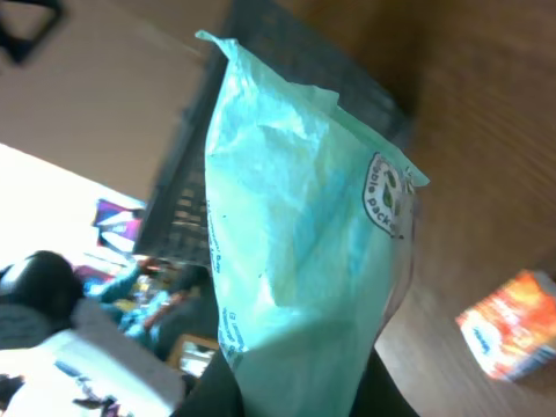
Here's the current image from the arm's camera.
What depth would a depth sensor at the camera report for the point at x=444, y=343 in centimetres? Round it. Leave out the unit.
35

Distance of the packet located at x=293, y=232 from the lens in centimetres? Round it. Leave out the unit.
7

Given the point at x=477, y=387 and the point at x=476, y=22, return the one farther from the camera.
point at x=476, y=22

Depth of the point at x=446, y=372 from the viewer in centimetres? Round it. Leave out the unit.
33

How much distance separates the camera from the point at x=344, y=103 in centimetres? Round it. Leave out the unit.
48

